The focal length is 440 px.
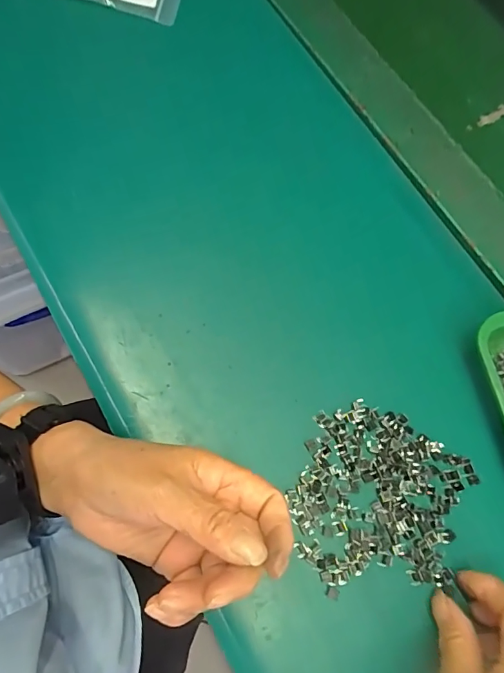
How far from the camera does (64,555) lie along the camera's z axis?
346mm

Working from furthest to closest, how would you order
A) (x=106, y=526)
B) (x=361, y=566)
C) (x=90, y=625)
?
(x=90, y=625) > (x=361, y=566) > (x=106, y=526)

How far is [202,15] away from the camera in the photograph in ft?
1.351

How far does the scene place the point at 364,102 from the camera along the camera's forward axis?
1.324 feet

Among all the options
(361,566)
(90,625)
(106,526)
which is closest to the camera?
(106,526)

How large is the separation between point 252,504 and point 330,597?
3.39 inches

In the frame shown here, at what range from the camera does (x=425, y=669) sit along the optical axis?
253mm

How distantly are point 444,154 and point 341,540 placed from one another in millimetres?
329

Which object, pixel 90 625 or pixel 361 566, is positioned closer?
pixel 361 566

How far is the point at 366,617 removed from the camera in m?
0.261

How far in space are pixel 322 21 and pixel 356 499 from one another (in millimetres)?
436

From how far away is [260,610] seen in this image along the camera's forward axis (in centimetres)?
25.3

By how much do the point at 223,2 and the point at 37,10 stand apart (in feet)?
0.600

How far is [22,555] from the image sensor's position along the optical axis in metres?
0.247

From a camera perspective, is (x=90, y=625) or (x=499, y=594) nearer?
(x=499, y=594)

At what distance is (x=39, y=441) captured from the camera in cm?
24.7

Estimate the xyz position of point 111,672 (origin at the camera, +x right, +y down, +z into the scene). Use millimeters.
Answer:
(-116, 278, 339)

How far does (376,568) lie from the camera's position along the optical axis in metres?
0.268

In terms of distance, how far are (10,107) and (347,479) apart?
625mm

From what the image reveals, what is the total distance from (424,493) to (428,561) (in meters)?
0.041

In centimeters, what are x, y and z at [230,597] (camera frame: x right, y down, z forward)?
(-1.1, 12.7, 20.4)

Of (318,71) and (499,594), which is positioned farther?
(318,71)

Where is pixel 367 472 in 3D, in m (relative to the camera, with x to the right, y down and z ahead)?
(0.075, 0.091, 0.287)
